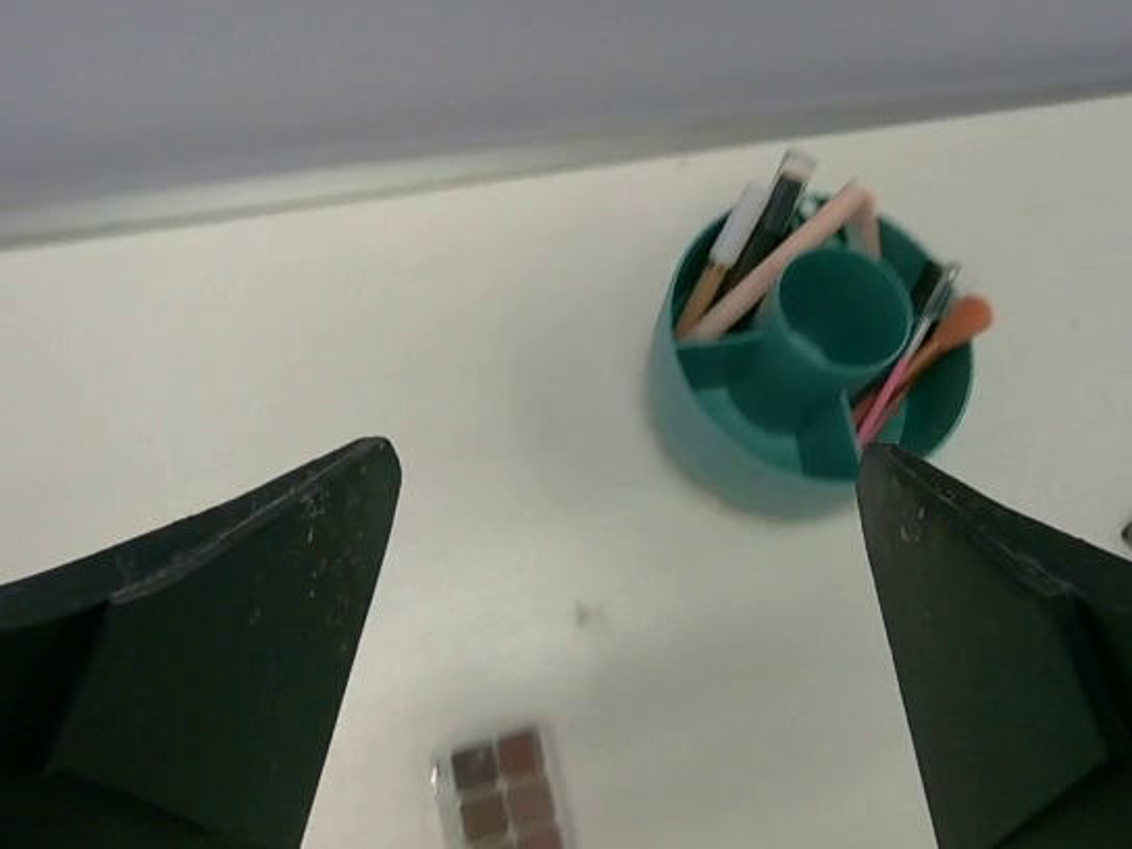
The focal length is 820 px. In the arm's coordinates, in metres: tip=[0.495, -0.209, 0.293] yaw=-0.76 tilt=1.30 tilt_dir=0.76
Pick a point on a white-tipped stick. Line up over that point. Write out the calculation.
White-tipped stick: at (737, 232)
Where the gripper would land: (542, 619)
Gap right in the picture ≈ 0.075 m
Gap up in the picture ≈ 0.166 m
Picture right, in the arm's axes = (cos(yaw), sin(yaw)) = (cos(-0.76), sin(-0.76)) = (0.725, -0.689)
Picture up, in the arm's axes = (-sin(yaw), cos(yaw)) = (0.689, 0.725)
Move = gap right × picture right + gap up × picture up = 0.075 × (0.725, -0.689) + 0.166 × (0.689, 0.725) = (0.169, 0.069) m
Target = tip + move = (0.495, -0.209) + (0.169, 0.069) = (0.664, -0.140) m
Length of the move = √(0.169² + 0.069²) = 0.183 m
Lined up to begin with (within 0.02 m)? 0.183 ≥ 0.02, so no
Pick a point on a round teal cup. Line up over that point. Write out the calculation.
Round teal cup: at (802, 410)
Where the gripper would land: (542, 619)
Gap right in the picture ≈ 0.114 m
Gap up in the picture ≈ 0.093 m
Picture right, in the arm's axes = (cos(yaw), sin(yaw)) = (cos(-0.76), sin(-0.76)) = (0.725, -0.689)
Picture up, in the arm's axes = (-sin(yaw), cos(yaw)) = (0.689, 0.725)
Move = gap right × picture right + gap up × picture up = 0.114 × (0.725, -0.689) + 0.093 × (0.689, 0.725) = (0.147, -0.011) m
Target = tip + move = (0.495, -0.209) + (0.147, -0.011) = (0.642, -0.220) m
Length of the move = √(0.147² + (-0.011)²) = 0.147 m
Lined up to begin with (within 0.02 m)? 0.147 ≥ 0.02, so no
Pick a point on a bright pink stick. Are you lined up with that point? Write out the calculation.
Bright pink stick: at (883, 404)
Where the gripper would land: (542, 619)
Gap right in the picture ≈ 0.150 m
Gap up in the picture ≈ 0.094 m
Picture right, in the arm's axes = (cos(yaw), sin(yaw)) = (cos(-0.76), sin(-0.76)) = (0.725, -0.689)
Picture up, in the arm's axes = (-sin(yaw), cos(yaw)) = (0.689, 0.725)
Move = gap right × picture right + gap up × picture up = 0.150 × (0.725, -0.689) + 0.094 × (0.689, 0.725) = (0.174, -0.035) m
Target = tip + move = (0.495, -0.209) + (0.174, -0.035) = (0.669, -0.244) m
Length of the move = √(0.174² + (-0.035)²) = 0.177 m
Lined up (within 0.02 m)? 0.177 ≥ 0.02, so no
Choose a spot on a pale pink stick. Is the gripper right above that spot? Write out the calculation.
Pale pink stick: at (795, 242)
Where the gripper would land: (542, 619)
Gap right in the picture ≈ 0.099 m
Gap up in the picture ≈ 0.157 m
Picture right, in the arm's axes = (cos(yaw), sin(yaw)) = (cos(-0.76), sin(-0.76)) = (0.725, -0.689)
Picture up, in the arm's axes = (-sin(yaw), cos(yaw)) = (0.689, 0.725)
Move = gap right × picture right + gap up × picture up = 0.099 × (0.725, -0.689) + 0.157 × (0.689, 0.725) = (0.180, 0.046) m
Target = tip + move = (0.495, -0.209) + (0.180, 0.046) = (0.675, -0.163) m
Length of the move = √(0.180² + 0.046²) = 0.186 m
Lined up (within 0.02 m)? 0.186 ≥ 0.02, so no
